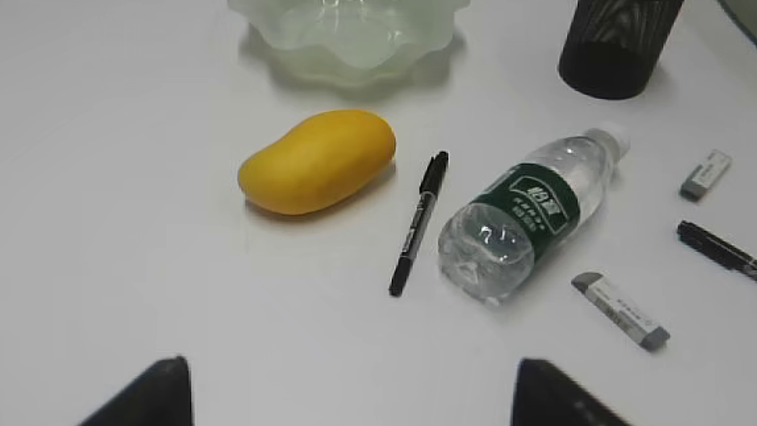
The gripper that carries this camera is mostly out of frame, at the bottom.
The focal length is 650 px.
the pen near (430, 187) fingertip range ... 36.9cm.
depth of the bottle near (491, 244) ... 39.4cm.
the bottle near (491, 244) lateral displacement from the jaws ... 9.0cm right.
